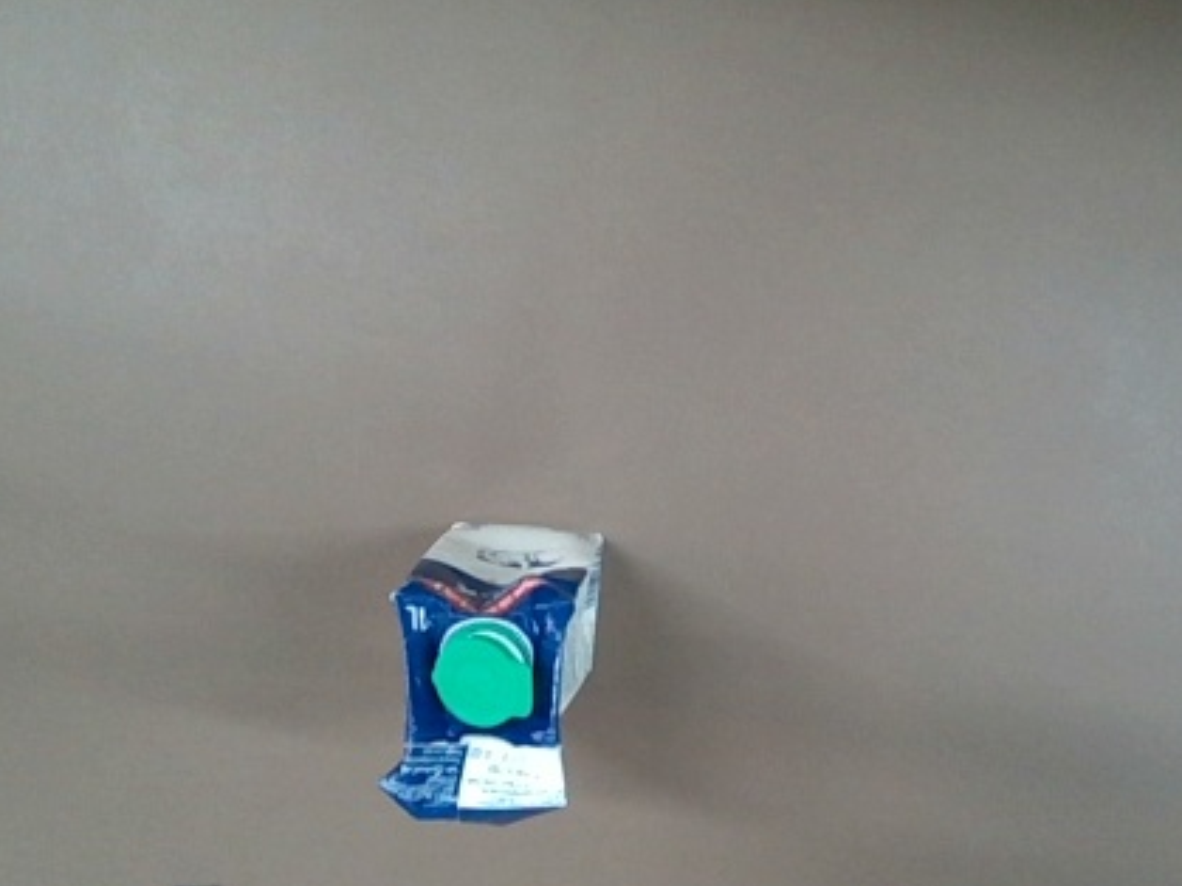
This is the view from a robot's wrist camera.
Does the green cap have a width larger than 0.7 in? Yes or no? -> Yes
